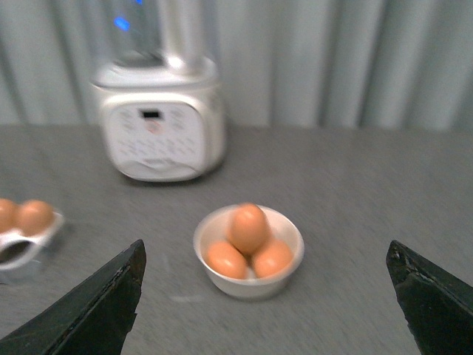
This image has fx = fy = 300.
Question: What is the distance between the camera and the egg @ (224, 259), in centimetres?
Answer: 31.2 centimetres

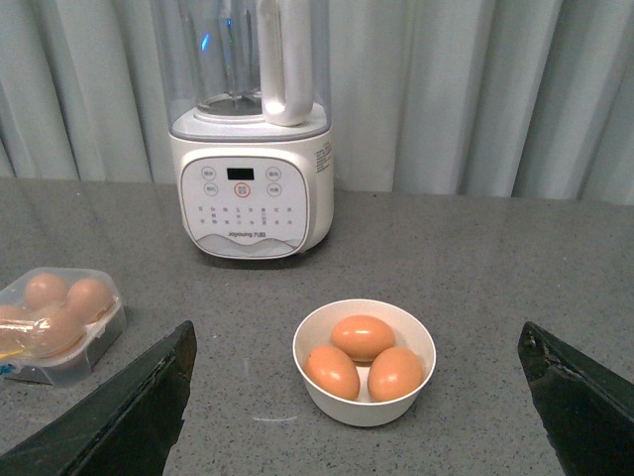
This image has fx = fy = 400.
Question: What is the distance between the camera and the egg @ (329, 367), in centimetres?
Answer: 31.4 centimetres

